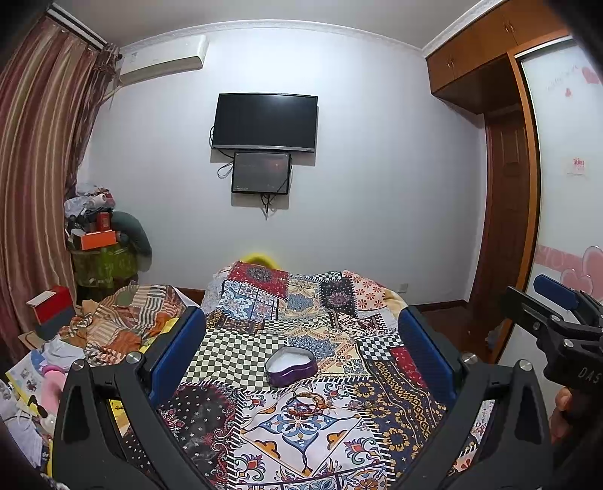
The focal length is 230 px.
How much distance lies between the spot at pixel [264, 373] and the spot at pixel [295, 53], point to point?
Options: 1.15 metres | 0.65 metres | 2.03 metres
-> 2.03 metres
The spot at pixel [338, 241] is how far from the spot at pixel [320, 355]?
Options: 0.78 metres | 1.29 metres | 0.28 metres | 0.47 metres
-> 1.29 metres
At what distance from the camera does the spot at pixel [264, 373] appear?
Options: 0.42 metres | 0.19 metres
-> 0.42 metres
